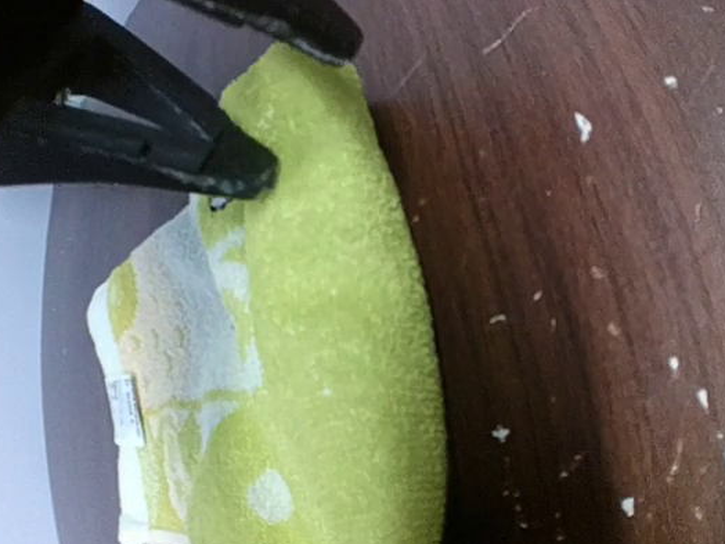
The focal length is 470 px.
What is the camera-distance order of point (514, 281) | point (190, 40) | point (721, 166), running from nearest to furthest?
point (721, 166) < point (514, 281) < point (190, 40)

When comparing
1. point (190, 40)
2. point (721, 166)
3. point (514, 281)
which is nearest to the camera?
point (721, 166)

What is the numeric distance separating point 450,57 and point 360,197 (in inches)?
1.89

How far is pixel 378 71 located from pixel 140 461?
179mm

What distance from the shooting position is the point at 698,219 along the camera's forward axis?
6.5cm

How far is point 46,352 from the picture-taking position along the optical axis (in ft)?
1.43

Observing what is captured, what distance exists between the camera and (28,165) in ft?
0.24

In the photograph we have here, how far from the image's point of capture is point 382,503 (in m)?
0.07

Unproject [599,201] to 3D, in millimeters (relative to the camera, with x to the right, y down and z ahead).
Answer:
(44, -14, 78)

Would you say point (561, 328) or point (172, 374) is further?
point (172, 374)

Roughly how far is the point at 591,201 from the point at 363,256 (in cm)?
4.5

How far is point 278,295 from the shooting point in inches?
3.60

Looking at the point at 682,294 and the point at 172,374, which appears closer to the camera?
the point at 682,294

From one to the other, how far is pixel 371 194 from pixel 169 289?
99 mm

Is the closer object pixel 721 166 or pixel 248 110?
pixel 721 166

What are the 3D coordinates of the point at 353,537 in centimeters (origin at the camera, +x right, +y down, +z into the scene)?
(-0.2, 4.3, 6.7)

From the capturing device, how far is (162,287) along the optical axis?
0.527 ft

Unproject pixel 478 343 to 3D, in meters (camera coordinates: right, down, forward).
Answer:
(0.024, 0.015, 0.092)

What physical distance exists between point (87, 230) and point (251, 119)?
0.30 meters

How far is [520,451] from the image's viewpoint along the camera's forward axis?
82 millimetres

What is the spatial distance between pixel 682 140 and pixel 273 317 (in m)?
0.09

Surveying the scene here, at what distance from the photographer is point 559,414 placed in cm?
7.8

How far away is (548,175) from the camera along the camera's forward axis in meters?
0.09
